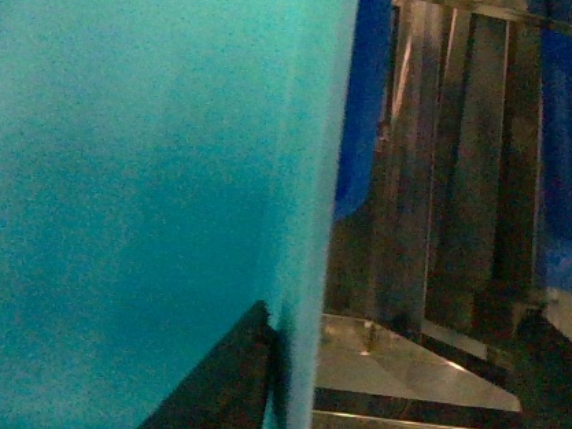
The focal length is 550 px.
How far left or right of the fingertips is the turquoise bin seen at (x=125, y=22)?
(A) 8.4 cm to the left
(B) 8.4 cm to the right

A

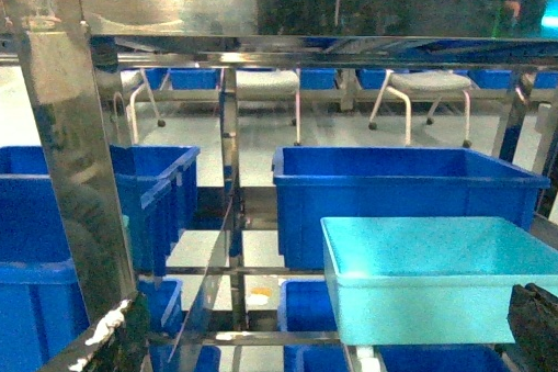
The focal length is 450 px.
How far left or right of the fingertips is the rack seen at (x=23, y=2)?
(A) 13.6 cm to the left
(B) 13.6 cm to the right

A

